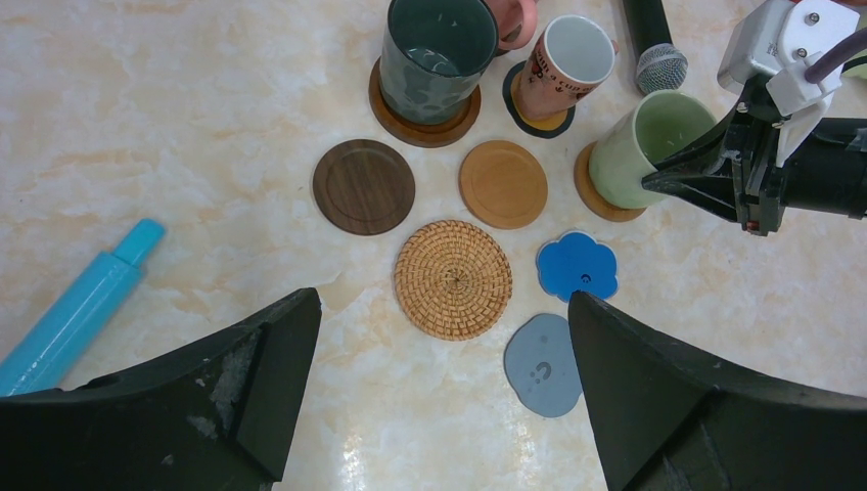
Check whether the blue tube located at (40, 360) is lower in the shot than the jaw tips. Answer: Yes
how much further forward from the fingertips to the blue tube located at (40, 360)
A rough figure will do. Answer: 45 mm
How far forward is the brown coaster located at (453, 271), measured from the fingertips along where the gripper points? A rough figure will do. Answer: 156 mm
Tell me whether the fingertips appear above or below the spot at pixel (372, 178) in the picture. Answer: Below
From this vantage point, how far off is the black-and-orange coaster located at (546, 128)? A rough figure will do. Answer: 459 mm
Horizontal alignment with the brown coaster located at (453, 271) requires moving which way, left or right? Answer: Right
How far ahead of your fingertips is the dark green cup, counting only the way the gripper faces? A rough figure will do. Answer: 315 mm
